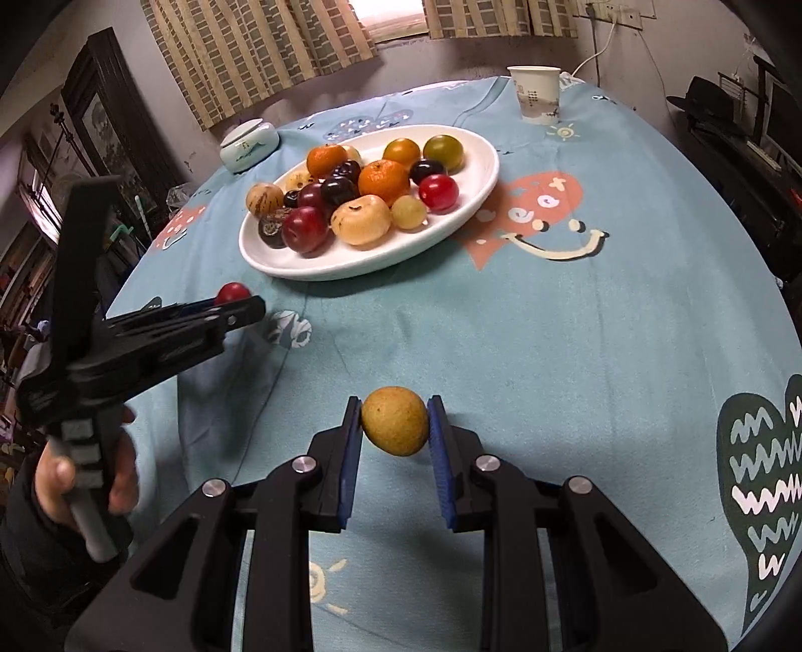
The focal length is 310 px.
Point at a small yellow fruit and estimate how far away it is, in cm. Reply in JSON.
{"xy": [394, 413], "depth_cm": 10.8}
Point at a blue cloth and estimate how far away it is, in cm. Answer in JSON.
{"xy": [602, 367], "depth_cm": 13.5}
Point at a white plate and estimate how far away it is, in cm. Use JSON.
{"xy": [341, 268], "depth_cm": 18.9}
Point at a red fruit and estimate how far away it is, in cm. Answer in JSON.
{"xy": [438, 191], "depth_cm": 22.2}
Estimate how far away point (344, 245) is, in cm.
24.9
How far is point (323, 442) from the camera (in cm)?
9.1
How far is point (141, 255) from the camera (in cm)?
149.9
